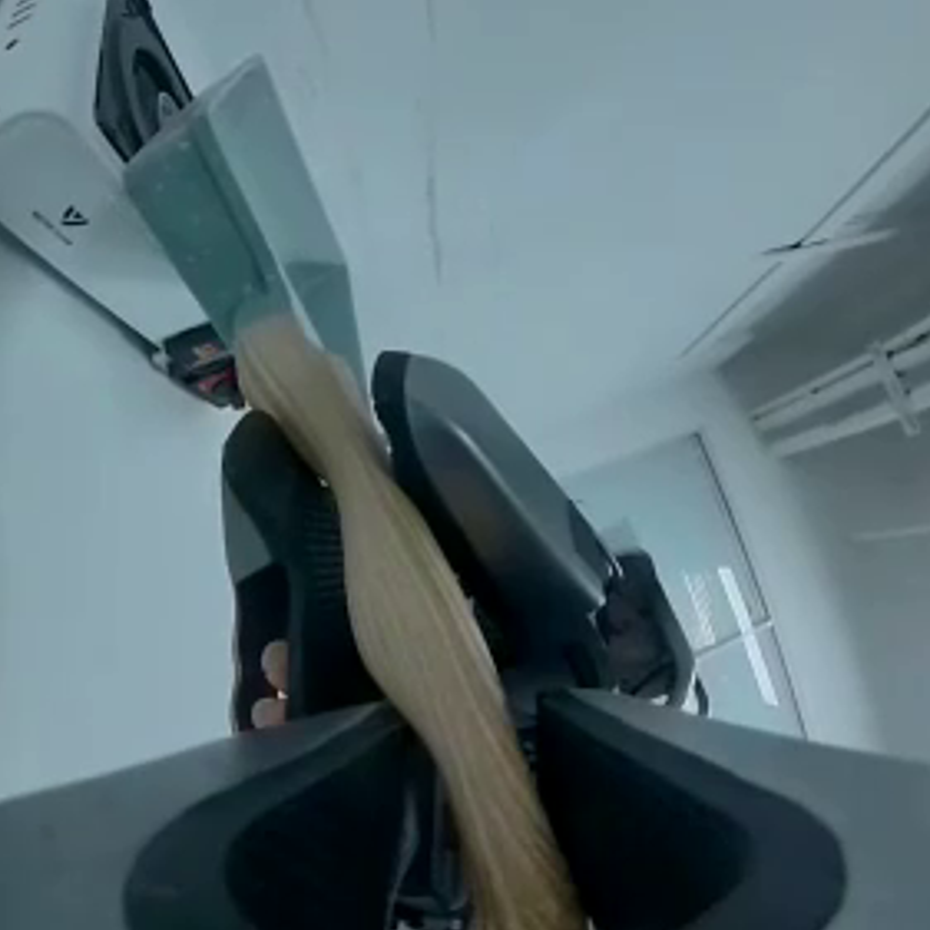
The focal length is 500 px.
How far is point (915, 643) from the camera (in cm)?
199.1
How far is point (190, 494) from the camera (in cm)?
38.4
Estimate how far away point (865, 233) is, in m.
1.238
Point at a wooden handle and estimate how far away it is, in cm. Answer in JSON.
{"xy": [408, 610], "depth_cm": 9.1}
